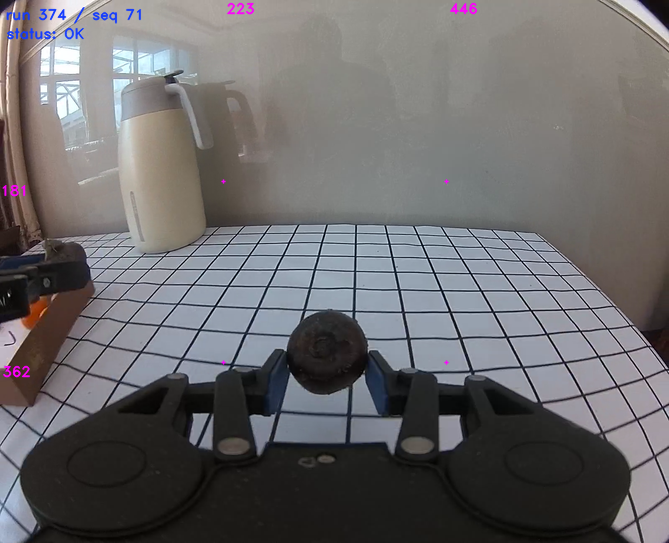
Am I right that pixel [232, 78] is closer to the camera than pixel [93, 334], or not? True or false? False
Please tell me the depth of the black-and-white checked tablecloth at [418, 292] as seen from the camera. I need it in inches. Looks like 12.6 inches.
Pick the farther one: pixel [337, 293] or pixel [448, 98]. Pixel [448, 98] is deeper.
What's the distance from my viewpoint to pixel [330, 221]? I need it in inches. About 21.0 inches.
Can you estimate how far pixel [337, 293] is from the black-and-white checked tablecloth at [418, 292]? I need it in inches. I'd say 3.4 inches.
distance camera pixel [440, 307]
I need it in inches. Depth: 11.6 inches.
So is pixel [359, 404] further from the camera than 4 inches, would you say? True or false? True
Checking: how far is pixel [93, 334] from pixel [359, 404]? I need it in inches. About 11.2 inches apart.
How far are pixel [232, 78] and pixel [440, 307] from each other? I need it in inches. Best guess: 18.8 inches.
